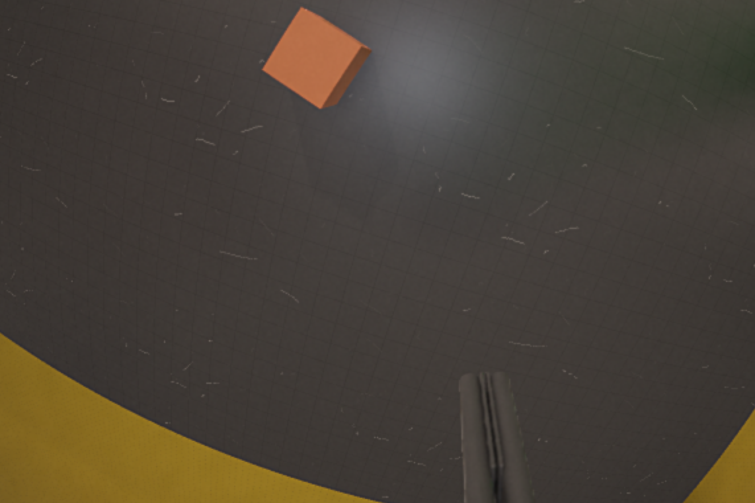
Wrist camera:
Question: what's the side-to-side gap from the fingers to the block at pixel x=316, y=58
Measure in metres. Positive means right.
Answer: -0.07

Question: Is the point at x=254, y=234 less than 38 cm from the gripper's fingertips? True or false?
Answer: True.

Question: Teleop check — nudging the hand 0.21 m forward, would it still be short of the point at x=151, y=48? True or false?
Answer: False.

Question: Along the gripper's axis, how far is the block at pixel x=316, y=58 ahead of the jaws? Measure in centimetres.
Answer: 7

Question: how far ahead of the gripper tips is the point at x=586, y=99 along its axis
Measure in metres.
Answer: 0.10

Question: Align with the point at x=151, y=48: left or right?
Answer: left

